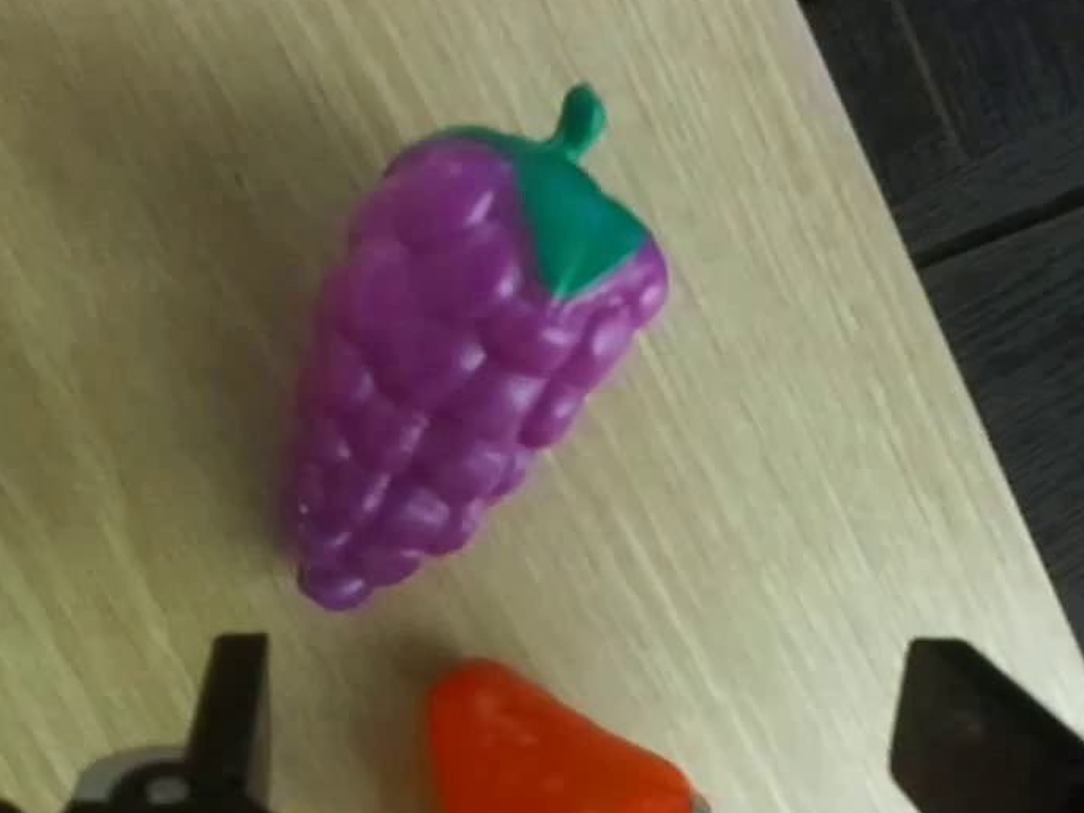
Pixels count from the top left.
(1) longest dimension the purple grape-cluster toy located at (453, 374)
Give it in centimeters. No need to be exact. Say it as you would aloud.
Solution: Seven centimetres.
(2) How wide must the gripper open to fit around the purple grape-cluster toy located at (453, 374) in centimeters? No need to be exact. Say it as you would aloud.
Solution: Four centimetres.
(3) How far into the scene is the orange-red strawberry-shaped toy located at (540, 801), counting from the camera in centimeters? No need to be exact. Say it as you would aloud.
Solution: Seventeen centimetres.
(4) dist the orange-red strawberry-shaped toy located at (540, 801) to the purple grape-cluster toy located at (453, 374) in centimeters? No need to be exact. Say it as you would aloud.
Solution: Seven centimetres.
